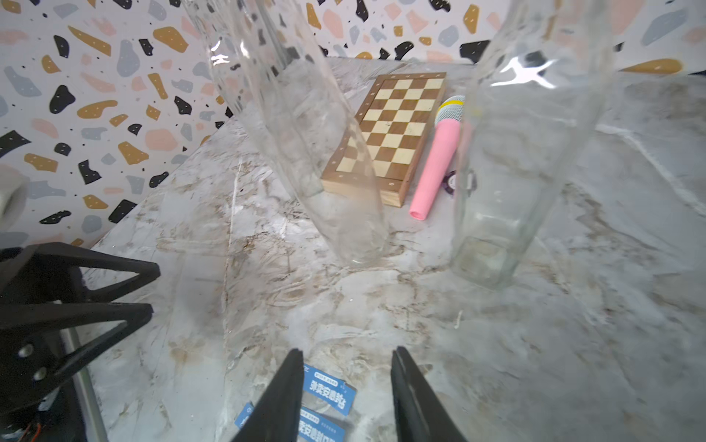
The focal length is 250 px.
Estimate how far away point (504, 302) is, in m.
0.234
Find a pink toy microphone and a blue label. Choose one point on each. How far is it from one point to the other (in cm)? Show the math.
Pink toy microphone: at (449, 112), depth ≈ 32.5 cm
Blue label: at (327, 387), depth ≈ 23.9 cm
Gap across the image ≈ 32.1 cm
Depth gap = 32.5 − 23.9 = 8.6 cm
Total distance = √(gap across the image² + depth gap²) = √(32.1² + 8.6²) = 33.2 cm
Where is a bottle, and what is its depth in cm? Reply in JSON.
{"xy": [542, 88], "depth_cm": 10.3}
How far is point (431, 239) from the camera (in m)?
0.288
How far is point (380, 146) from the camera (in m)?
0.351
